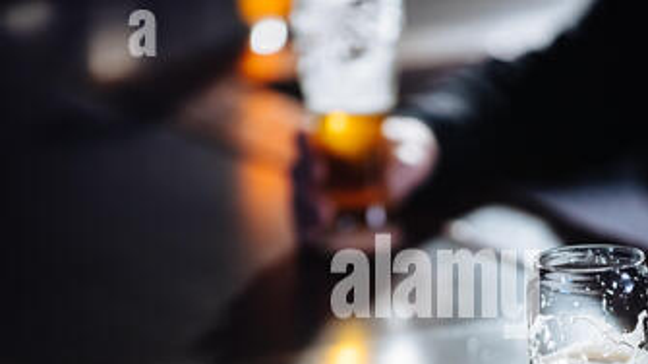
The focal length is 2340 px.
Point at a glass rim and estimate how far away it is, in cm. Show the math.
Pixel: (598, 250)
Opposite edges: (536, 262), (645, 256)
Size in pixels = √((645 - 536)² + (262 - 256)²) = 109 px
Actual size ≈ 6.0 cm
Depth = focal length × actual size / size in pixels = 2340 × 6.0 / 109 = 128.8 cm
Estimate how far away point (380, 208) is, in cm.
192.2
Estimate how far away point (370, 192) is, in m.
1.92
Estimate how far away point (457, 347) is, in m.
1.55
